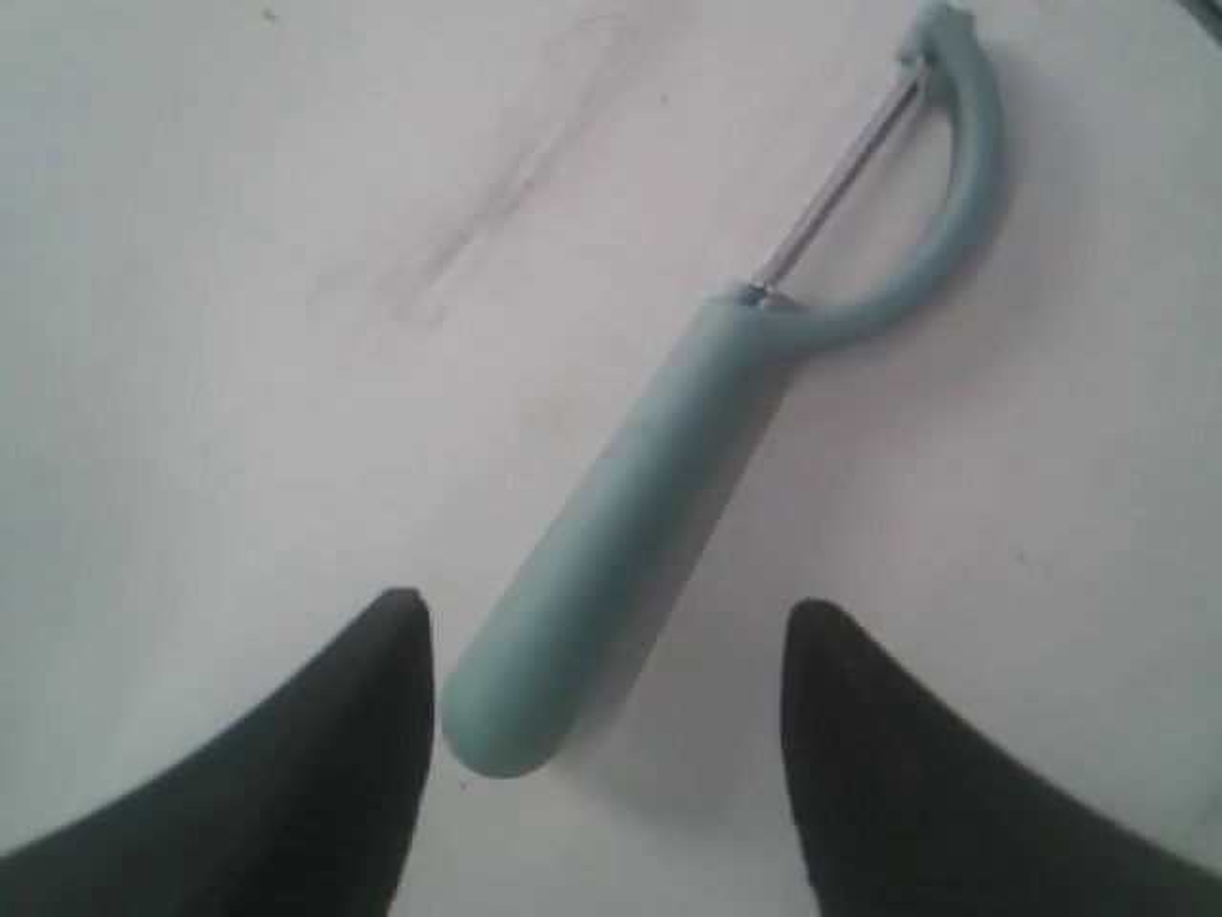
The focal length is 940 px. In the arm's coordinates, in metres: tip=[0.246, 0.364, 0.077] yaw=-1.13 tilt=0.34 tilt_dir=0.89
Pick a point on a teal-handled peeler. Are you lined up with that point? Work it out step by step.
Teal-handled peeler: at (648, 516)
Spot straight below the gripper: (653, 590)
Error right in the picture ≈ -0.001 m
Error up in the picture ≈ 0.014 m
Picture right, in the arm's axes = (cos(yaw), sin(yaw)) = (cos(-1.13), sin(-1.13)) = (0.427, -0.904)
Picture up, in the arm's axes = (-sin(yaw), cos(yaw)) = (0.904, 0.427)
Move = error right * picture right + error up * picture up = -0.001 * (0.427, -0.904) + 0.014 * (0.904, 0.427) = (0.012, 0.007) m
New position = tip + move = (0.246, 0.364) + (0.012, 0.007) = (0.258, 0.371) m
Distance to move = sqrt(0.012^2 + 0.007^2) = 0.014 m
Lined up (within 0.02 m)? 0.014 < 0.02, so yes
